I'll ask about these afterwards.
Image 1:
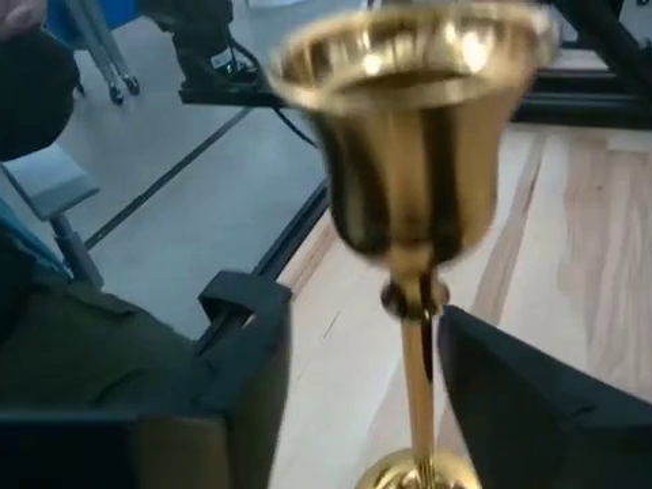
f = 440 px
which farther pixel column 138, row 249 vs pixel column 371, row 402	pixel column 138, row 249
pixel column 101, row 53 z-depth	203.6 cm
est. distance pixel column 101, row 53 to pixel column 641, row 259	234.2 cm
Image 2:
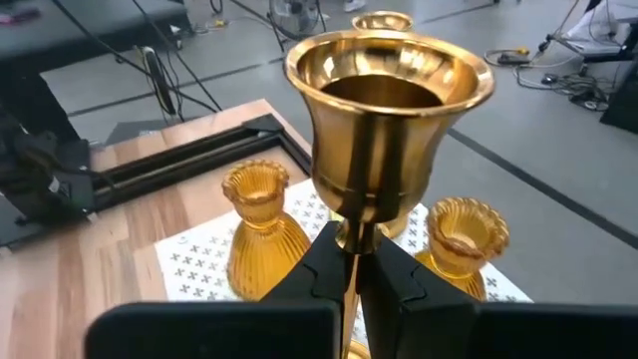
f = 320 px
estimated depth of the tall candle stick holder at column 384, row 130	6.3 cm
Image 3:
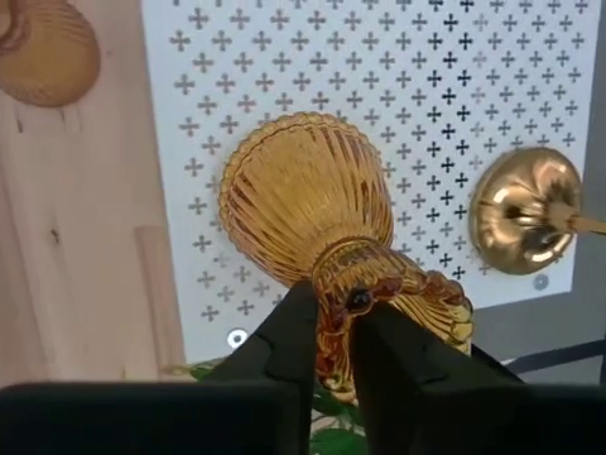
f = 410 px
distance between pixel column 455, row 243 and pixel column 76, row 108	24.5 cm
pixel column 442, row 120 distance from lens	17.8 cm
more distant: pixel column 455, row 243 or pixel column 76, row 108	pixel column 76, row 108
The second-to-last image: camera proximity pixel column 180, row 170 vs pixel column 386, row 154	pixel column 386, row 154
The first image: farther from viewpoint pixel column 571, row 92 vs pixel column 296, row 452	pixel column 571, row 92
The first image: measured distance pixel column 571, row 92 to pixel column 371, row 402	30.4 cm
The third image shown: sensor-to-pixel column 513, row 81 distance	18.3 cm
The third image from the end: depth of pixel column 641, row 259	23.4 cm
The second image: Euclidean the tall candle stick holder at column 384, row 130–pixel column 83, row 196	52.8 cm
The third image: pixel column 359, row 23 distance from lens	16.8 cm
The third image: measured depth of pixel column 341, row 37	16.7 cm
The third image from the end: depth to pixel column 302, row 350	23.7 cm
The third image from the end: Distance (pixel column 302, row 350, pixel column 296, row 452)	5.5 cm
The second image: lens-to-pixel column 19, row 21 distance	69.3 cm
